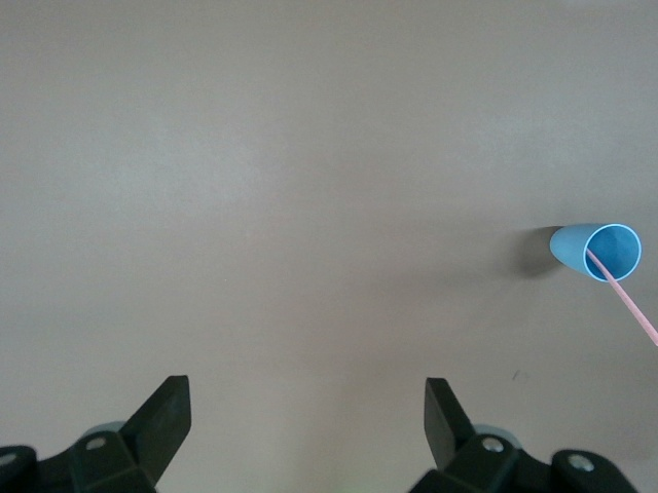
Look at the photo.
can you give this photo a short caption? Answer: blue cup with a pink stick, seen from a gripper
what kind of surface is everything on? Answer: it's a plain, smooth greyish-beige surface with a slight sheen.
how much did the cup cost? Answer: can't tell from the photo
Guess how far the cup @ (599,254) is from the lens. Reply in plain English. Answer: It's 59 cm away.
